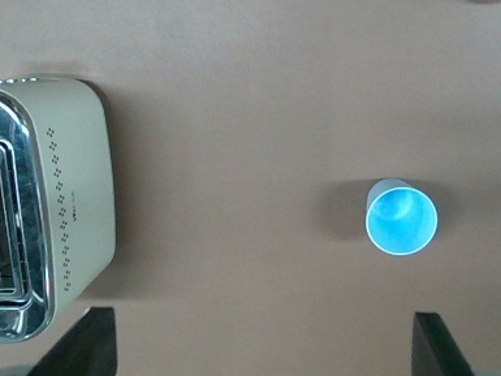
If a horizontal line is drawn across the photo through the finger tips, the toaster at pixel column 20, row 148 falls above it.
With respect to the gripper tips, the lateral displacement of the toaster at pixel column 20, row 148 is 24cm left.
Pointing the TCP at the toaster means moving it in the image up.
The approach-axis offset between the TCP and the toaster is 29cm.
